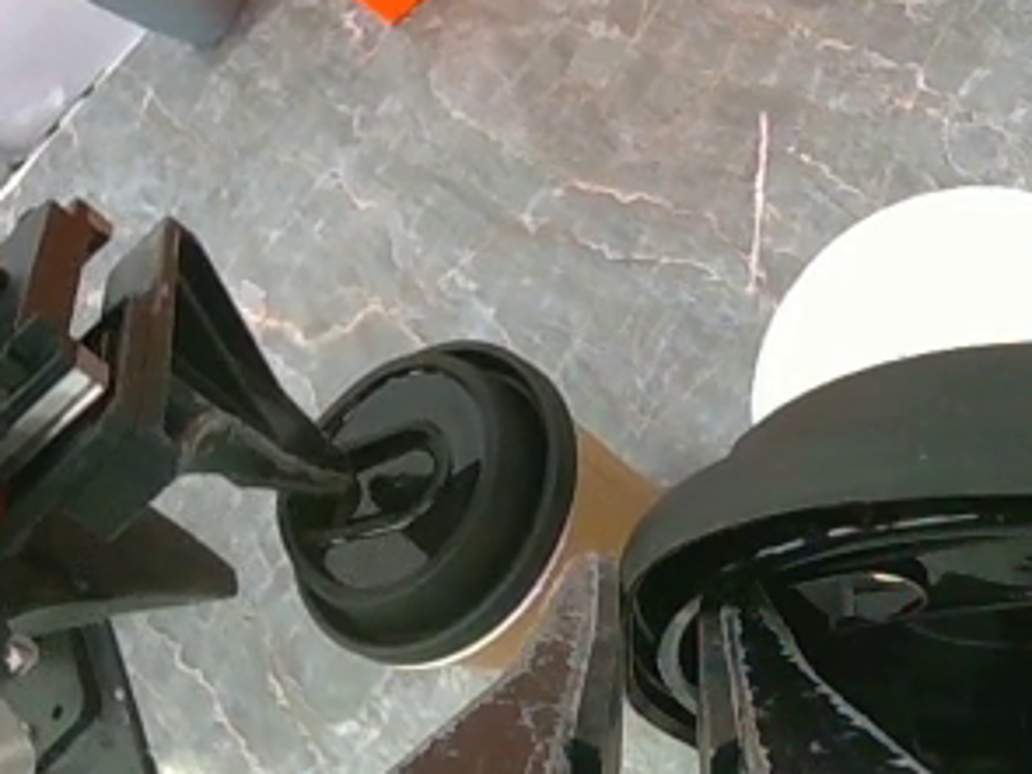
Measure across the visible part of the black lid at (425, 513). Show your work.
Real size ≈ 8.6 cm
Edges: (358, 648), (506, 351)
Size in the image = √((506 - 358)² + (648 - 351)²) = 332 px
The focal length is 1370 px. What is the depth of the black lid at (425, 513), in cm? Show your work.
Distance = focal length × real size / size in the image = 1370 × 8.6 / 332 = 35.5 cm
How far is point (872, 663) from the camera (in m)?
0.165
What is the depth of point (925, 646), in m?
0.166
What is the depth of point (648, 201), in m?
0.491
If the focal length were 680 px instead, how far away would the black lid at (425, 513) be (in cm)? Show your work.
Distance = focal length × real size / size in the image = 680 × 8.6 / 332 = 17.6 cm
